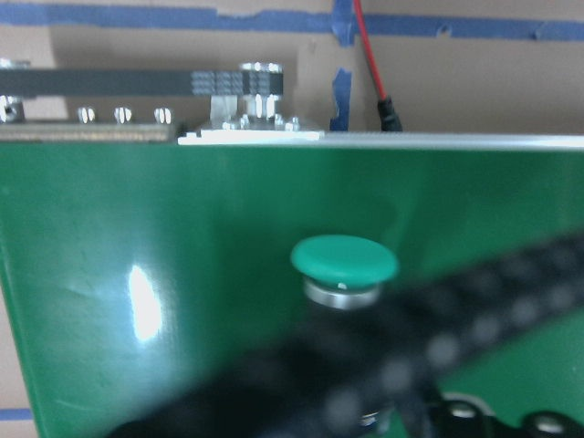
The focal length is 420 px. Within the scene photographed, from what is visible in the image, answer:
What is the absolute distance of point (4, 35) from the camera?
205 mm

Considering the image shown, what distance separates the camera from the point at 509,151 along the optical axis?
169mm

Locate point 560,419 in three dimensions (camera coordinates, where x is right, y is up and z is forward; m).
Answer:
(0.064, -0.048, 0.101)

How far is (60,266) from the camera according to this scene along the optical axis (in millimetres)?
171

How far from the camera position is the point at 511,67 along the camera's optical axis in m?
0.228

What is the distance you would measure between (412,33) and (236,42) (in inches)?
3.56

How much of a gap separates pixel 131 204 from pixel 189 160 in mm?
29

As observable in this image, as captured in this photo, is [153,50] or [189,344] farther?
[153,50]

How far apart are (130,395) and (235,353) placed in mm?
53

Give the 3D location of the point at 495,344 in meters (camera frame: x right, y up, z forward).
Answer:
(0.068, -0.042, 0.143)

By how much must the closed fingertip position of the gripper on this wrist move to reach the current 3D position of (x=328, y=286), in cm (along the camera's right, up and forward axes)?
(0.0, 3.2, 0.0)

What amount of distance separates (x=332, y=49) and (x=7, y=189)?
6.30 inches

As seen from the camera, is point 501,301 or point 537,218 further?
point 537,218

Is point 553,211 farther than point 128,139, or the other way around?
point 553,211

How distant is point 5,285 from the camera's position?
0.173 m

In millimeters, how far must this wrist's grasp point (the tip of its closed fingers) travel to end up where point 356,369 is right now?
39

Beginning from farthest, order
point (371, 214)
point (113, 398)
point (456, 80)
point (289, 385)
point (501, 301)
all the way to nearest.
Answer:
point (456, 80) > point (113, 398) > point (371, 214) > point (501, 301) > point (289, 385)

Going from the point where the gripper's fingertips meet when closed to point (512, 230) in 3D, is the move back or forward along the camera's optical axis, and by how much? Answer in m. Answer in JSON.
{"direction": "forward", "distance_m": 0.020}

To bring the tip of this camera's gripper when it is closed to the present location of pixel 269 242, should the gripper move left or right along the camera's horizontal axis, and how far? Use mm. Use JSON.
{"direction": "left", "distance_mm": 23}

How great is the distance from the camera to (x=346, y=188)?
0.553 ft

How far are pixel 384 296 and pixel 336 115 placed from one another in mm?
109

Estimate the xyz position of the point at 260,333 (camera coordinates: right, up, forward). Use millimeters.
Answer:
(-15, -50, 188)

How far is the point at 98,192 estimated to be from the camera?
162 millimetres

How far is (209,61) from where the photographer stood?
8.48 inches

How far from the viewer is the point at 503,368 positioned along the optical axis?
205 mm

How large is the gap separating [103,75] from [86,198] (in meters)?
0.047

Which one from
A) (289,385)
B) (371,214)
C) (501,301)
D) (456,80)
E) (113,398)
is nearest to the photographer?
(289,385)
